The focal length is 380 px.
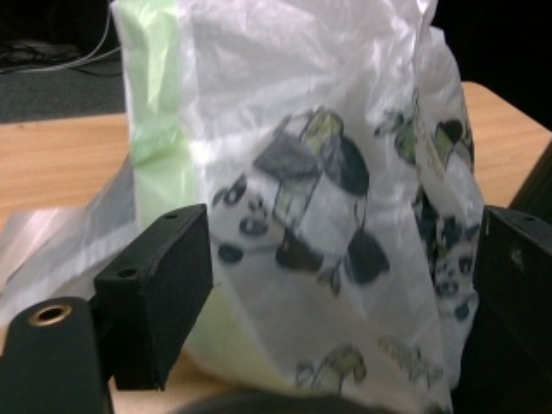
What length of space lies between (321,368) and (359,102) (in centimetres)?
11.0

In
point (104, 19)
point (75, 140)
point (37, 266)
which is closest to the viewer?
point (37, 266)

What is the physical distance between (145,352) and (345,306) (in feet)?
0.27

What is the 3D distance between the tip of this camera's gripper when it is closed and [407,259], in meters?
0.04

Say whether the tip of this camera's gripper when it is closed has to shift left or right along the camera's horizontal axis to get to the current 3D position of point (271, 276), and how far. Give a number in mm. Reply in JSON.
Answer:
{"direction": "left", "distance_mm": 20}

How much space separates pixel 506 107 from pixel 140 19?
0.53m

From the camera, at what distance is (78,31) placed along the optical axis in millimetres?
1707

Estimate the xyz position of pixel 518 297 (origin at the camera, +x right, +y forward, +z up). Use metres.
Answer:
(0.054, 0.078, -0.020)

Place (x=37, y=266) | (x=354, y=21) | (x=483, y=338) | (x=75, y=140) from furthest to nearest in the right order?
1. (x=75, y=140)
2. (x=37, y=266)
3. (x=483, y=338)
4. (x=354, y=21)

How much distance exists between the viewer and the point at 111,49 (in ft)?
5.69

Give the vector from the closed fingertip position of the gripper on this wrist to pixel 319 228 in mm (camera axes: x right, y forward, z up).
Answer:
(-3, 23, 0)

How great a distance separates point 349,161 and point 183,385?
15.7 centimetres

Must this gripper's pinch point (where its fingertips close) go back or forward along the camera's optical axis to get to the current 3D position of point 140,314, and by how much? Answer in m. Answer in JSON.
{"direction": "back", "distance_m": 0.044}

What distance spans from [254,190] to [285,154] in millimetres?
17

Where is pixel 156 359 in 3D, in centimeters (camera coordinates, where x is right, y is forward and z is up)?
(-2.2, 7.2, -2.9)

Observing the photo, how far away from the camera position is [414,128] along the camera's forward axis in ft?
0.43

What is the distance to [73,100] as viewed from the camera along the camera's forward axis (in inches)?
58.84

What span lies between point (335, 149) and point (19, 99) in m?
1.68

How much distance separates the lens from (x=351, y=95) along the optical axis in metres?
0.13

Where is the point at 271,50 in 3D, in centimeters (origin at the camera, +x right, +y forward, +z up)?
(-0.2, 16.6, 6.9)

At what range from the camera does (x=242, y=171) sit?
0.14 m

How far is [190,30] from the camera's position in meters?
0.17

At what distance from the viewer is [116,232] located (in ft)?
0.55

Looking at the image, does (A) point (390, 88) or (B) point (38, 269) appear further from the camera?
(B) point (38, 269)

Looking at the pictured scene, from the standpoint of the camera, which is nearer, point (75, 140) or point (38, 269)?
point (38, 269)

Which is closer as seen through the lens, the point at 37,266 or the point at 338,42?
the point at 338,42

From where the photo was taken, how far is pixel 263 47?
0.544 ft
